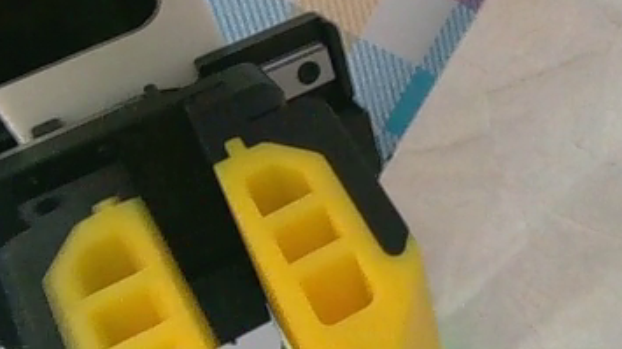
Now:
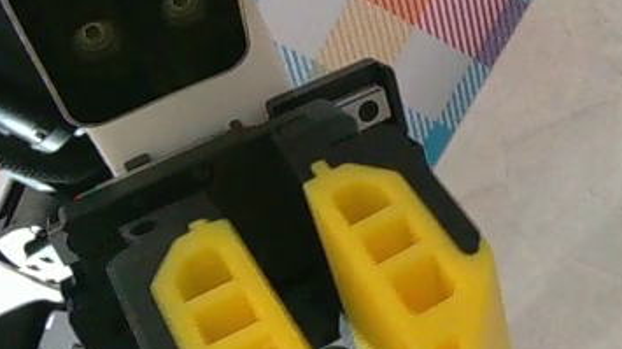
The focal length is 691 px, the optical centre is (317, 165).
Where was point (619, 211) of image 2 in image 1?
[606, 166]
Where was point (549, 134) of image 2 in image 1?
[536, 83]
